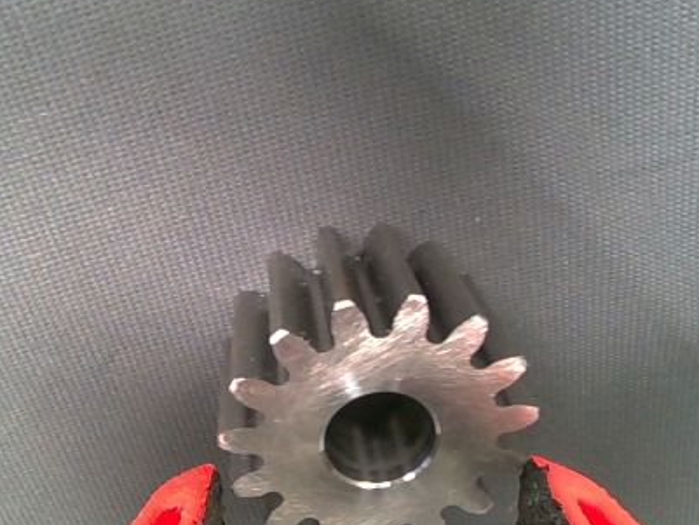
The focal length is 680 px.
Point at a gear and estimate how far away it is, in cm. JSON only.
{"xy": [375, 445], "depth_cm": 9.6}
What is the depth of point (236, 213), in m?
0.096
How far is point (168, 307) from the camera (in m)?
0.103
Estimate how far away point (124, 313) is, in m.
0.103
